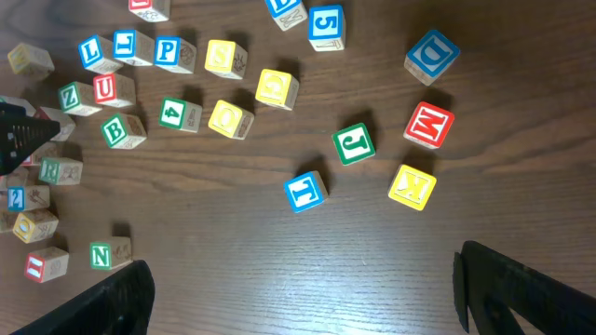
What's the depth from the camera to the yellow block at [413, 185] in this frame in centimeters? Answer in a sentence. The z-distance from the camera to the yellow block at [413, 185] is 25.1 centimeters.
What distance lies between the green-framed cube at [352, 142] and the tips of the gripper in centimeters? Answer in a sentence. The distance from the fingertips to the green-framed cube at [352, 142] is 18.5 centimeters.
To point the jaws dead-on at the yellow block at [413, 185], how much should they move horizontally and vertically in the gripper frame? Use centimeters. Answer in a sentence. It's 9.7 centimeters to the right and 4.8 centimeters down in the gripper's frame.
